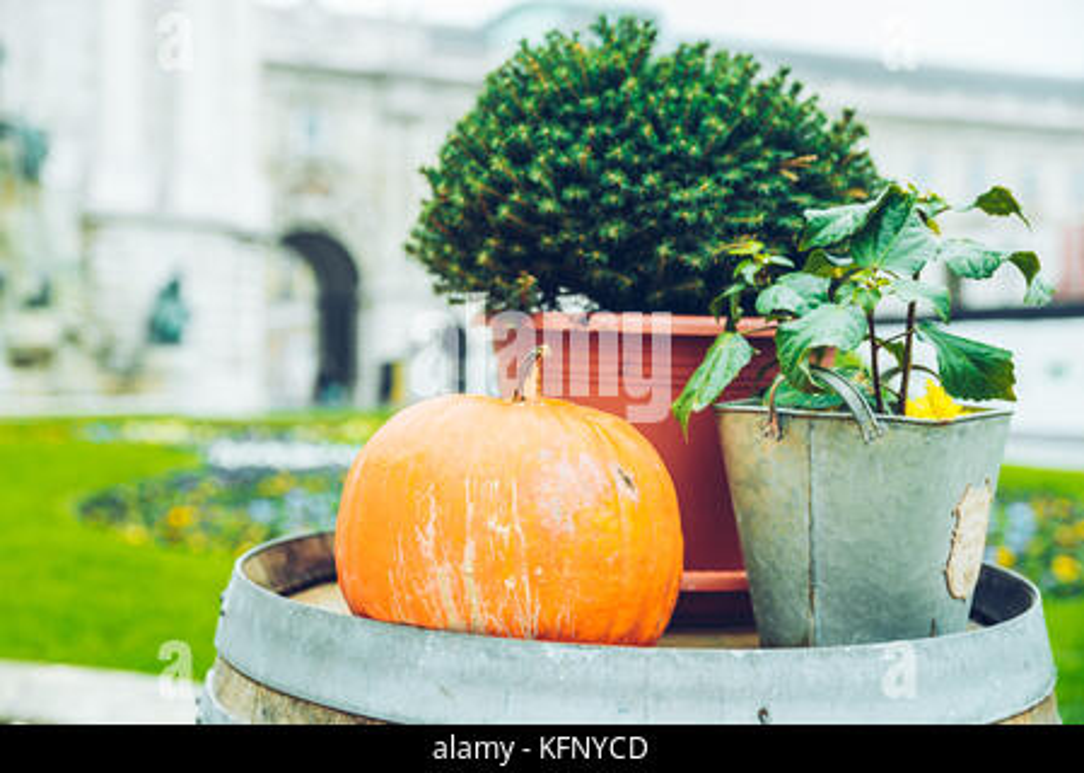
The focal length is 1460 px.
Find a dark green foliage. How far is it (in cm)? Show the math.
Location: (626, 172)
Endpoints: (423, 211), (863, 134)
Apparent size = sqrt((863 - 423)^2 + (211 - 134)^2) = 447 px
True size ≈ 38.5 cm
Depth = focal length * true size / apparent size = 1460 * 38.5 / 447 = 125.7 cm
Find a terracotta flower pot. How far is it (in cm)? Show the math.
Location: (645, 399)
Endpoints: (585, 315), (749, 614)
Apparent size = sqrt((749 - 585)^2 + (614 - 315)^2) = 341 px
True size ≈ 28.9 cm
Depth = focal length * true size / apparent size = 1460 * 28.9 / 341 = 123.7 cm
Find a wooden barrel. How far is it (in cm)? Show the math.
Location: (607, 687)
Endpoints: (216, 643), (1048, 679)
Apparent size = sqrt((1048 - 216)^2 + (679 - 643)^2) = 833 px
True size ≈ 54.7 cm
Depth = focal length * true size / apparent size = 1460 * 54.7 / 833 = 95.9 cm
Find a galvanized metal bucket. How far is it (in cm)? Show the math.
Location: (860, 518)
Endpoints: (735, 510), (986, 525)
Apparent size = sqrt((986 - 735)^2 + (525 - 510)^2) = 251 px
True size ≈ 18.0 cm
Depth = focal length * true size / apparent size = 1460 * 18.0 / 251 = 104.7 cm
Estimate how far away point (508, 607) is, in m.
1.041
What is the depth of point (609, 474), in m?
1.083
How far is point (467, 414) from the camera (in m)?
1.101
